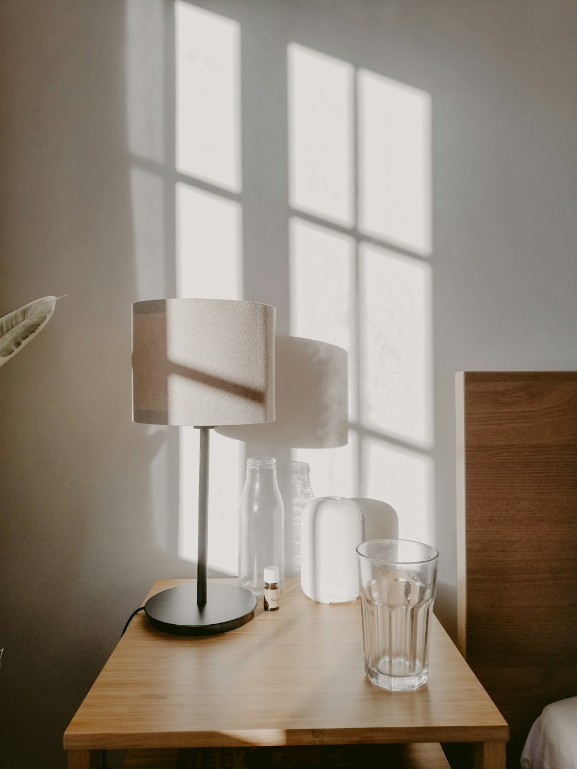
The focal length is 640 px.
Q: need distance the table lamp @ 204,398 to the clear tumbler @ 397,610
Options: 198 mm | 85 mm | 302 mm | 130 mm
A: 302 mm
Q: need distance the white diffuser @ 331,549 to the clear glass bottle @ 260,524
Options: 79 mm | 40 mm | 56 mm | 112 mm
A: 112 mm
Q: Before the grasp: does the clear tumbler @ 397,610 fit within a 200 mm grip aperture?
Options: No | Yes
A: Yes
